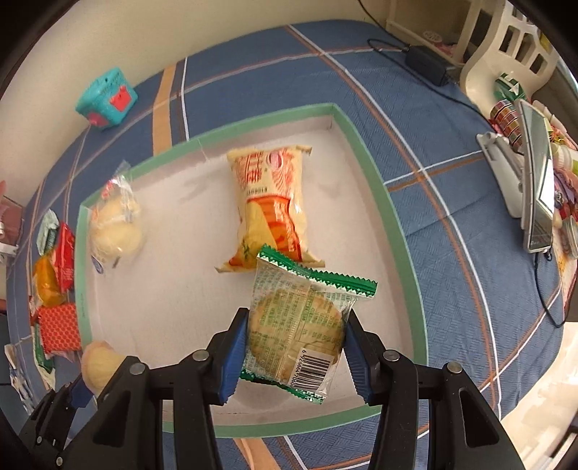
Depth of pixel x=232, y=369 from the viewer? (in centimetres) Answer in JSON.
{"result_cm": 8}
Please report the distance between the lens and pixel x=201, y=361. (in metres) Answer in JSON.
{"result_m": 0.07}
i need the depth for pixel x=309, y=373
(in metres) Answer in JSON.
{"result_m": 0.10}
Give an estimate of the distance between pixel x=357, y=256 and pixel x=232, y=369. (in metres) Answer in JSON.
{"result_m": 0.11}
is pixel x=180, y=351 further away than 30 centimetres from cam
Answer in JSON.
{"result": false}
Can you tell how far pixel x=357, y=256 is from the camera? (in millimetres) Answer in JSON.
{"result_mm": 156}
